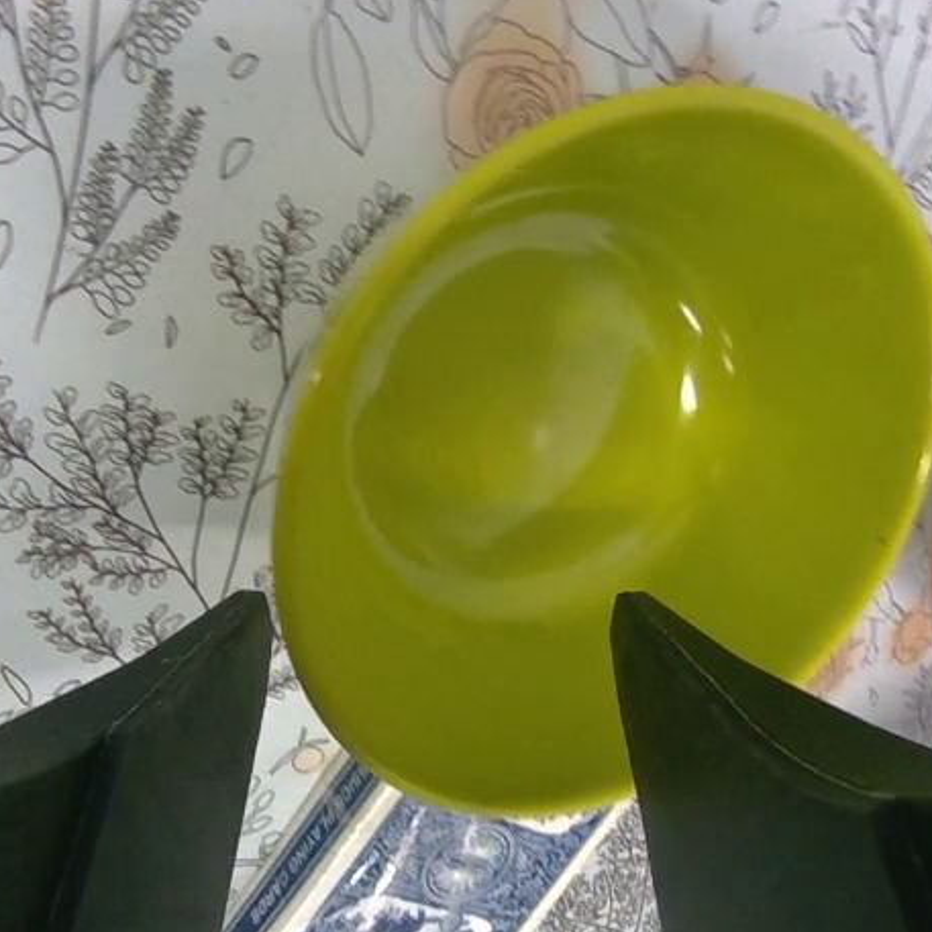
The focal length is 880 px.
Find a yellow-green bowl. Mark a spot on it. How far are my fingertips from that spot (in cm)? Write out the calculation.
Where the fingertips would meet: at (446, 599), depth: about 14.9 cm
Yellow-green bowl: at (625, 392), depth: about 16.6 cm
Forward = object depth - fingertip depth = 16.6 - 14.9 = 1.7 cm
Right of the fingertips: about 3.4 cm
Down from the fingertips: about -3.7 cm
Total distance = sqrt(forward^2 + right^2 + down^2) = sqrt(1.7^2 + 3.4^2 + (-3.7)^2) = 5.3 cm
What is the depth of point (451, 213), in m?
0.097
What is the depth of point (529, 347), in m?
0.157
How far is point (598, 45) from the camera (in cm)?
15.1
